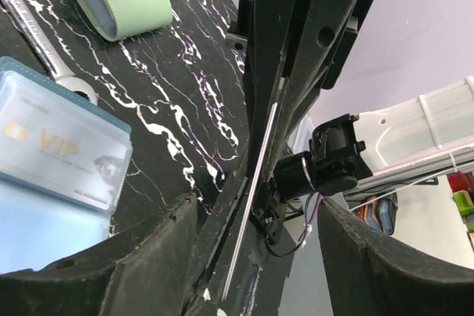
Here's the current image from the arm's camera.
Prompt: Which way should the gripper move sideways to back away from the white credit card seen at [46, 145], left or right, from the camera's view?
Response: Right

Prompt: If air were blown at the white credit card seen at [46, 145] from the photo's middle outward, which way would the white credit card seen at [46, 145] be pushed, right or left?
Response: Left

